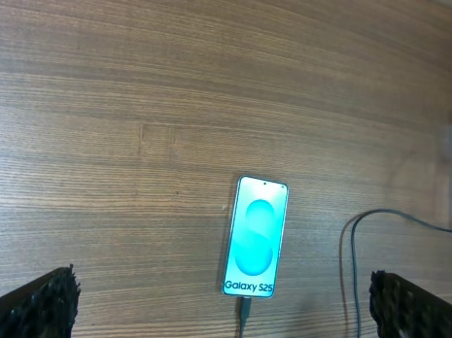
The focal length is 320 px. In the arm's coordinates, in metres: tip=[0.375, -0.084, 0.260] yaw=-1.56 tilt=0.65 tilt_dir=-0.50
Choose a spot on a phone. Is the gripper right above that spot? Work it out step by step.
Phone: at (259, 218)
Going straight down, the gripper lands at: (143, 227)
Gap right in the picture ≈ 0.140 m
Gap up in the picture ≈ 0.010 m
Picture right, in the arm's axes = (cos(yaw), sin(yaw)) = (cos(-1.56), sin(-1.56)) = (0.011, -1.000)
Picture up, in the arm's axes = (-sin(yaw), cos(yaw)) = (1.000, 0.011)
Move = gap right × picture right + gap up × picture up = 0.140 × (0.011, -1.000) + 0.010 × (1.000, 0.011) = (0.012, -0.140) m
Target = tip + move = (0.375, -0.084) + (0.012, -0.140) = (0.387, -0.224) m
Length of the move = √(0.012² + (-0.140)²) = 0.141 m
Lined up (within 0.02 m)? 0.141 ≥ 0.02, so no
